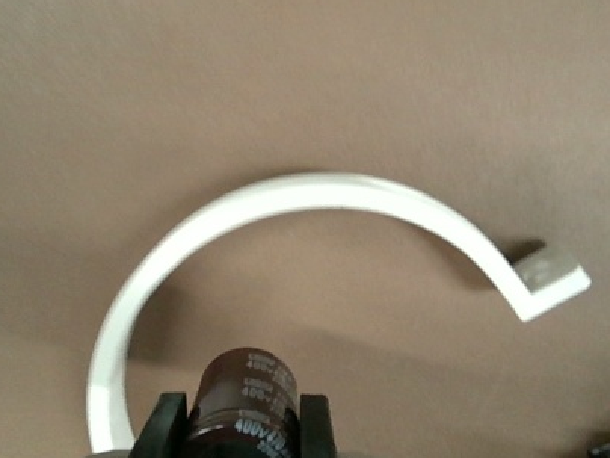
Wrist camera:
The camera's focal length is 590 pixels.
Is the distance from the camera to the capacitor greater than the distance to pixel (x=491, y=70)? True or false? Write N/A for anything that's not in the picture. False
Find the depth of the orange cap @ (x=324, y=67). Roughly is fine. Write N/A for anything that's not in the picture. N/A
